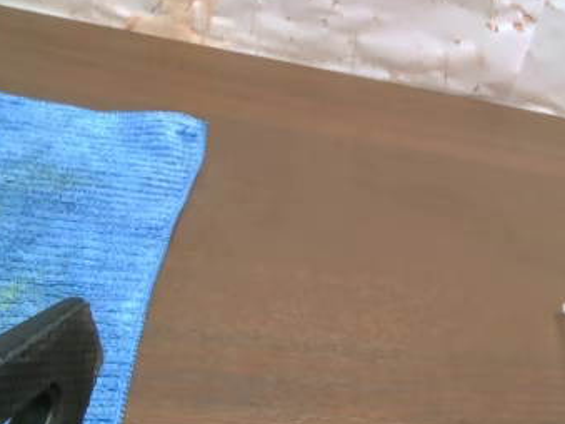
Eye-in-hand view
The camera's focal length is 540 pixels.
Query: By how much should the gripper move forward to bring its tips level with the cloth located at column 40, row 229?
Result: Looks like 173 mm.
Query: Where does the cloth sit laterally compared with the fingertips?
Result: About 190 mm left, I think.
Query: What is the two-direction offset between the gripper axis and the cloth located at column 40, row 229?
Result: You'd move 190 mm left and 116 mm down.
